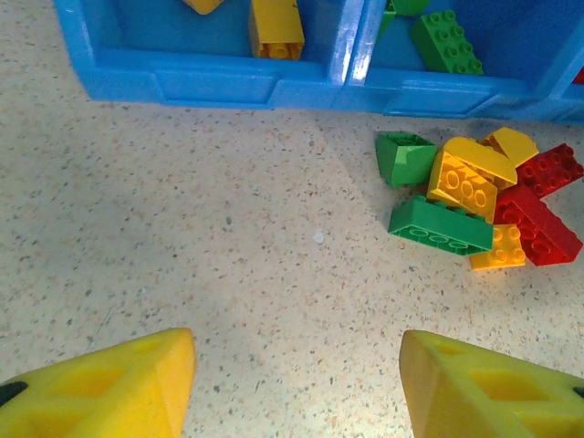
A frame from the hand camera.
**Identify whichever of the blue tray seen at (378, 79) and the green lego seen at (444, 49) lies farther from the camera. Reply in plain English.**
Probably the green lego.

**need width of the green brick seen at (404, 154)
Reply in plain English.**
Close to 0.039 m.

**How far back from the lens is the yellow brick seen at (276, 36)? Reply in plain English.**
I'd estimate 0.241 m.

